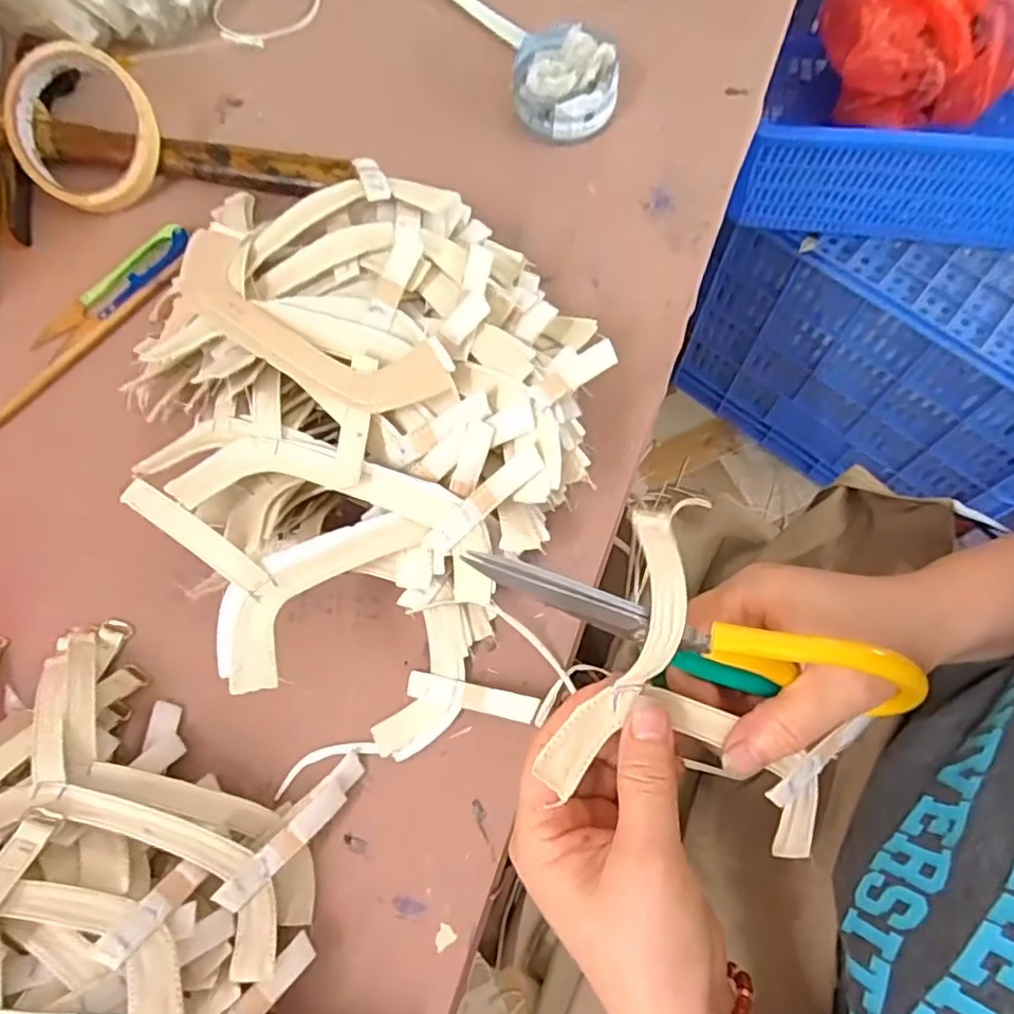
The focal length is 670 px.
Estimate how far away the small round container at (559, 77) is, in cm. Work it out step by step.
Endpoints: (565, 26), (565, 144)
Physical span ≈ 8.1 cm
Apparent span = 144 − 26 = 118 px
Depth = focal length × physical span ÷ apparent span = 670 × 8.1 ÷ 118 = 46.0 cm
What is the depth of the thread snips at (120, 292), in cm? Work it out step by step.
Endpoints: (40, 346), (180, 225)
Physical span ≈ 11.8 cm
Apparent span = √((180 − 40)² + (346 − 225)²) = 185 px
Depth = focal length × physical span ÷ apparent span = 670 × 11.8 ÷ 185 = 42.7 cm
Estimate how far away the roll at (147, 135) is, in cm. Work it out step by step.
Endpoints: (80, 43), (80, 212)
Physical span ≈ 10.8 cm
Apparent span = 212 − 43 = 169 px
Depth = focal length × physical span ÷ apparent span = 670 × 10.8 ÷ 169 = 42.8 cm
